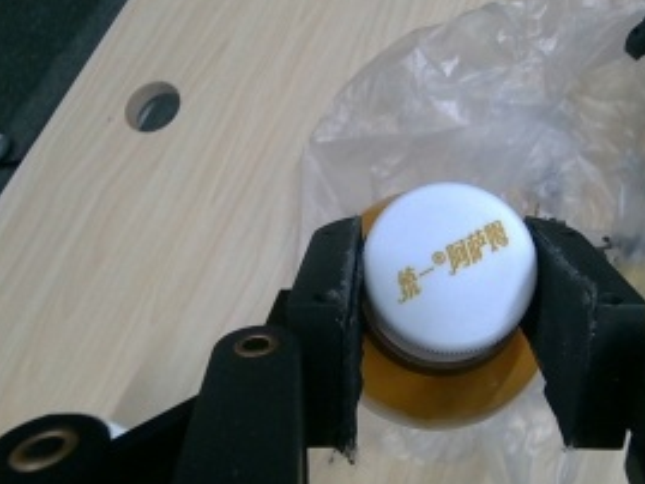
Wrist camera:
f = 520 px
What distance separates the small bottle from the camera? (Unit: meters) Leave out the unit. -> 0.091
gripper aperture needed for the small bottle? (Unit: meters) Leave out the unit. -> 0.027
